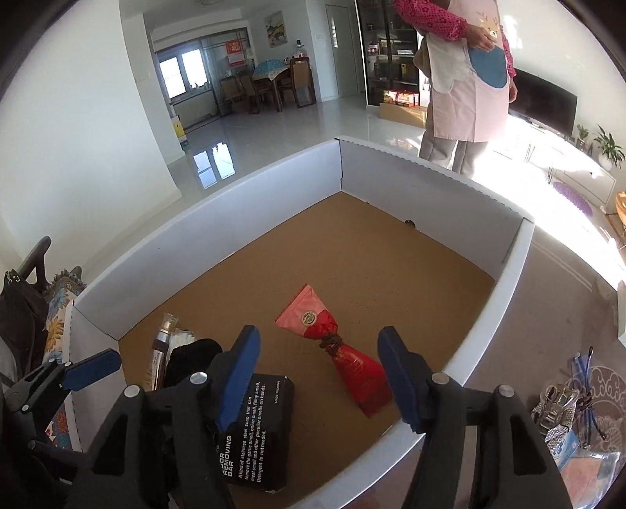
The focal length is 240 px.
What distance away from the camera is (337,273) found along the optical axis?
265 mm

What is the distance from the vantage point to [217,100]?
3.46 metres

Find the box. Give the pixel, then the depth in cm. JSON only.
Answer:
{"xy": [250, 219], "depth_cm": 29.5}

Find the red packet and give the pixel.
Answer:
[337, 352]

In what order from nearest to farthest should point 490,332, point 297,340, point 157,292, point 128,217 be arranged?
point 490,332 → point 297,340 → point 157,292 → point 128,217

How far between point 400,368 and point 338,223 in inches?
10.32

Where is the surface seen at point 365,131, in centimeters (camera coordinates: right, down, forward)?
(51.5, -147.0, 223.3)

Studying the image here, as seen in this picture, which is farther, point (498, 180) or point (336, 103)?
point (336, 103)

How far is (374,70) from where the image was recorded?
2.48 metres

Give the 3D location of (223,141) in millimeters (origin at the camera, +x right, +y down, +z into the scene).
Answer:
(-1228, -1695, 2704)

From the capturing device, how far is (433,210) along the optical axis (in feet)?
0.87

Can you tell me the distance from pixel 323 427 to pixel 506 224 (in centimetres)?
26.0

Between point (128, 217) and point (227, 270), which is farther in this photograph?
point (128, 217)

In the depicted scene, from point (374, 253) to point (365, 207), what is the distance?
0.308 ft

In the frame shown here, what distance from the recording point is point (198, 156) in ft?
8.57

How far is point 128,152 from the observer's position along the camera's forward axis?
1.41 meters

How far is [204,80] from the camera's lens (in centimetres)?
309.1

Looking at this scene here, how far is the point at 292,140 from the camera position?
2266 mm

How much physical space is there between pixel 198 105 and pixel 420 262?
199.42 inches
